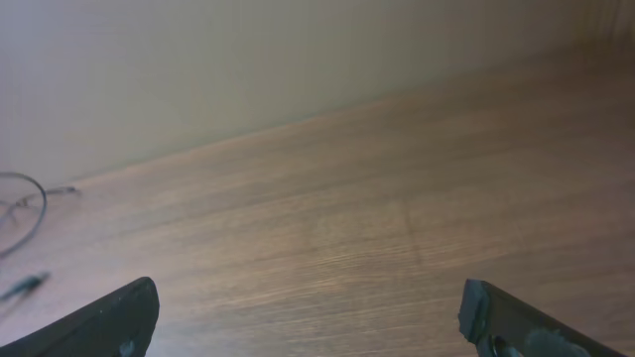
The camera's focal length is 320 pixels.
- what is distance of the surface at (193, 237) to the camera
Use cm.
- 39.2 cm
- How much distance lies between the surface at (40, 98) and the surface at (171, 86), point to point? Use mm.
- 236 mm
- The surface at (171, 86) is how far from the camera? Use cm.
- 57.2 cm
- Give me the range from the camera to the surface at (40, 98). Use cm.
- 57.0 cm
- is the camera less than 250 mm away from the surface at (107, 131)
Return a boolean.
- false
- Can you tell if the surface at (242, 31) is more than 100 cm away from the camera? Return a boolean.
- false
